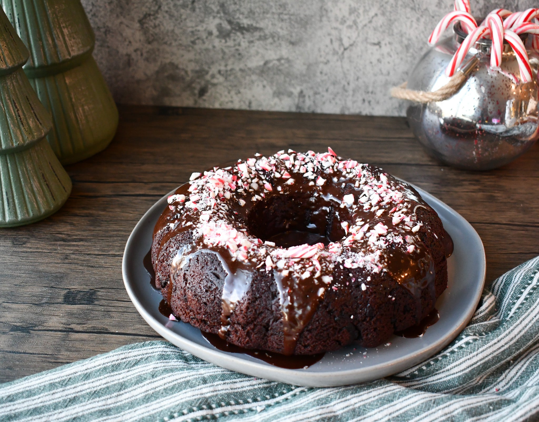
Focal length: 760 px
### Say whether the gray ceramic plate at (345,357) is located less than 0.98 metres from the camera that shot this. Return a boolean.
true

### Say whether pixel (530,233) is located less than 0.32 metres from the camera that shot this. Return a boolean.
false

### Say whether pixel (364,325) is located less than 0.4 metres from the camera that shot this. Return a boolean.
false

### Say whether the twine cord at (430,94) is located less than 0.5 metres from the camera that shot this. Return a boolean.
false

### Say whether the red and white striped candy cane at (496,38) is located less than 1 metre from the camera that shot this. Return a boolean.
true

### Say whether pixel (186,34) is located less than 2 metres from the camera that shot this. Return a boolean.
true

